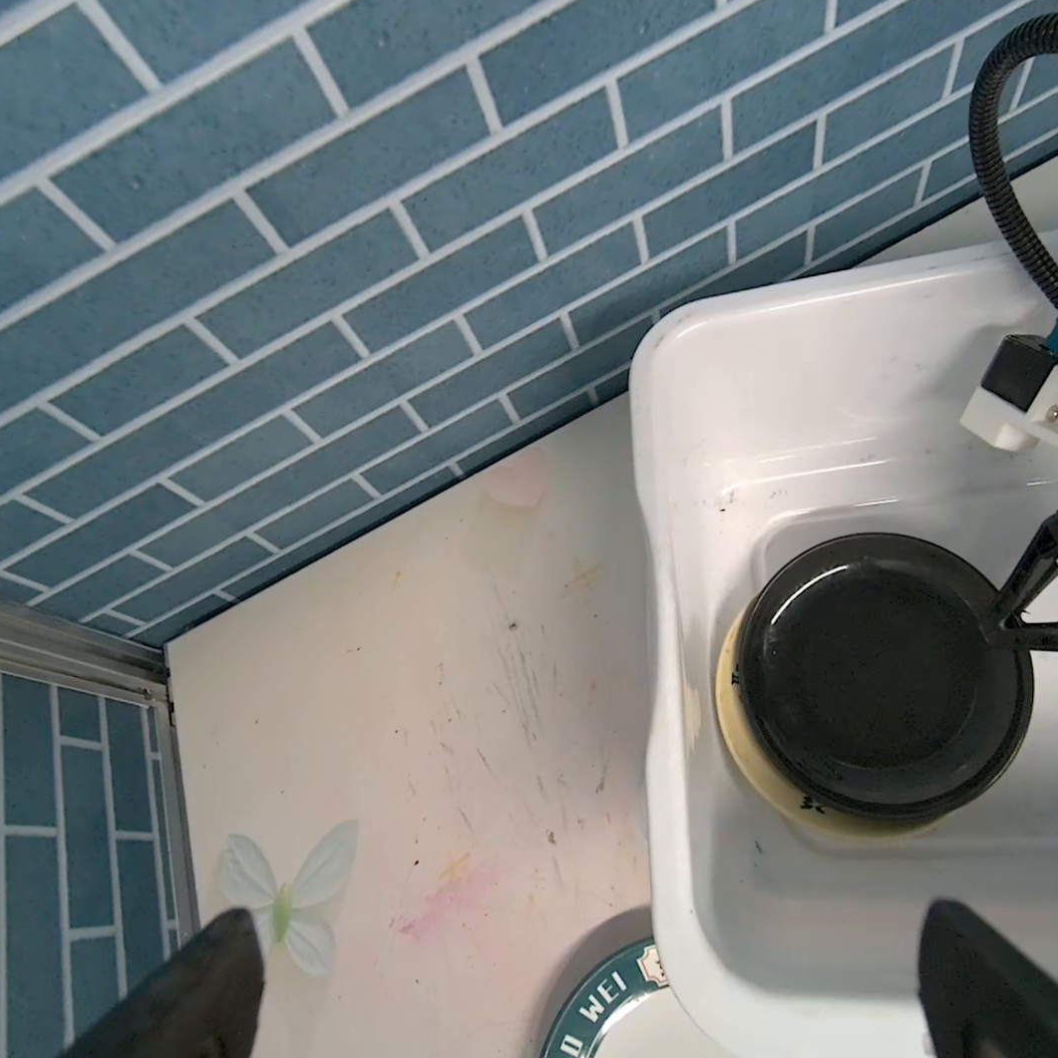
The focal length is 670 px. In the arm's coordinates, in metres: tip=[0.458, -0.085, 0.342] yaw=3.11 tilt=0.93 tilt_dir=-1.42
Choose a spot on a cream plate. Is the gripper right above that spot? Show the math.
Cream plate: at (737, 722)
Going straight down, the gripper lands at: (688, 904)
Offset right in the picture ≈ 0.025 m
Offset up in the picture ≈ 0.086 m
Picture right, in the arm's axes = (cos(yaw), sin(yaw)) = (cos(3.11), sin(3.11)) = (-1.000, 0.032)
Picture up, in the arm's axes = (-sin(yaw), cos(yaw)) = (-0.032, -1.000)
Move = offset right × picture right + offset up × picture up = 0.025 × (-1.000, 0.032) + 0.086 × (-0.032, -1.000) = (-0.028, -0.085) m
Goal = tip + move = (0.458, -0.085) + (-0.028, -0.085) = (0.430, -0.170) m
Distance to move = √((-0.028)² + (-0.085)²) = 0.089 m
Lined up (within 0.02 m)? 0.089 ≥ 0.02, so no
